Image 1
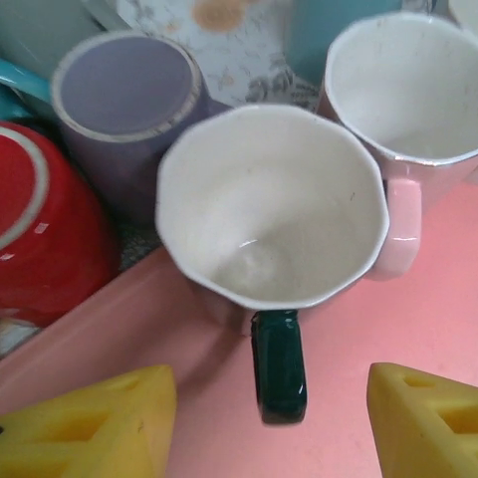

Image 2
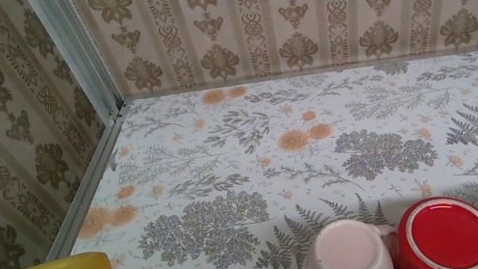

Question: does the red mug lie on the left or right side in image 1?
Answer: left

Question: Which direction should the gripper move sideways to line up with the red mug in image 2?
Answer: right

